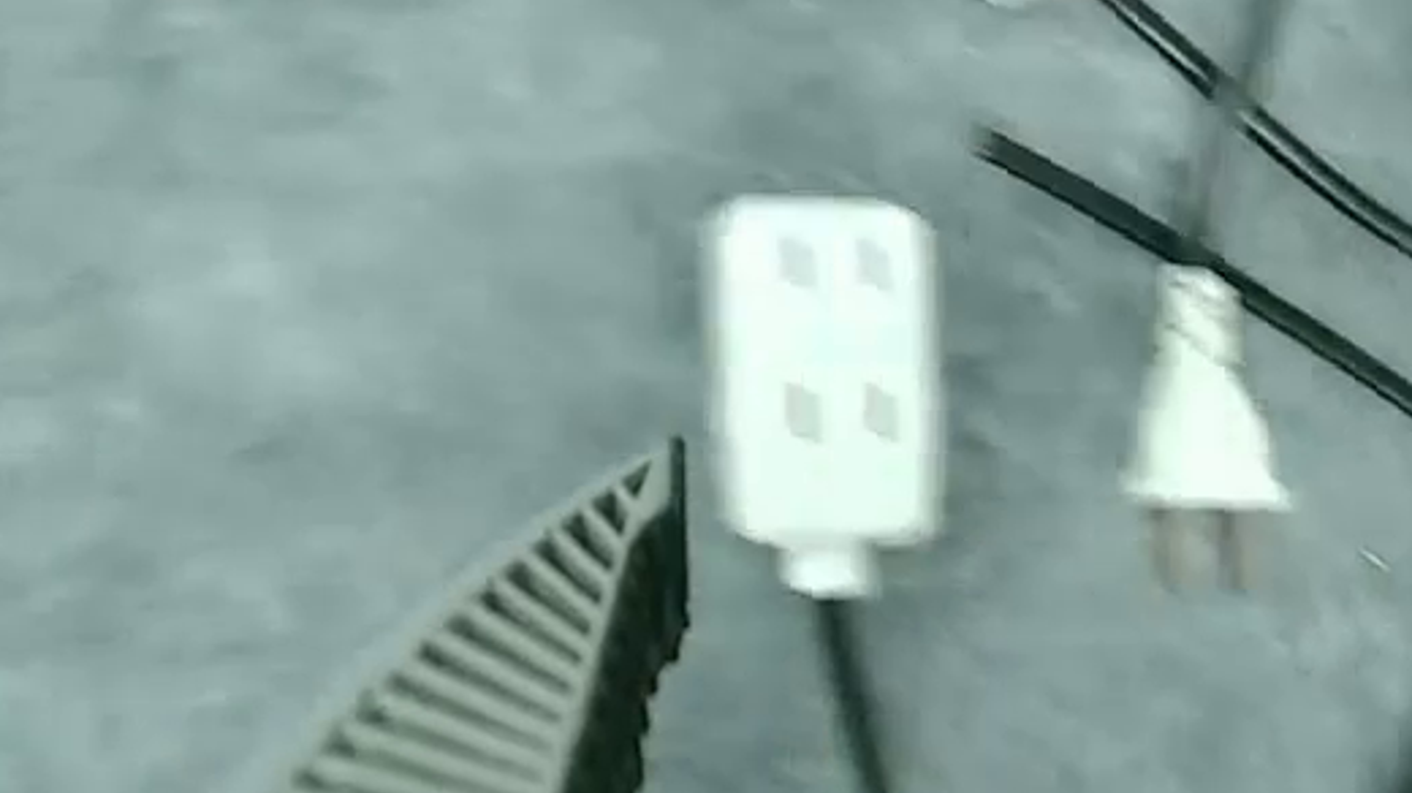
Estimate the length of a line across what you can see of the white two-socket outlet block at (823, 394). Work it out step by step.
True size: about 6.0 cm
Edge pixels: (815, 197), (832, 598)
Size in the image = sqrt((832 - 815)^2 + (598 - 197)^2) = 401 px
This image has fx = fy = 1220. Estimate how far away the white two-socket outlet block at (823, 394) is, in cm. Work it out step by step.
Distance = focal length * true size / size in the image = 1220 * 6.0 / 401 = 18.3 cm
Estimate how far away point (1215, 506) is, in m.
0.213
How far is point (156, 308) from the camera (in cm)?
17.7
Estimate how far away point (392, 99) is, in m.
0.192
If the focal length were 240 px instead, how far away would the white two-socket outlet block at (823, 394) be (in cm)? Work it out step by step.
Distance = focal length * true size / size in the image = 240 * 6.0 / 401 = 3.6 cm
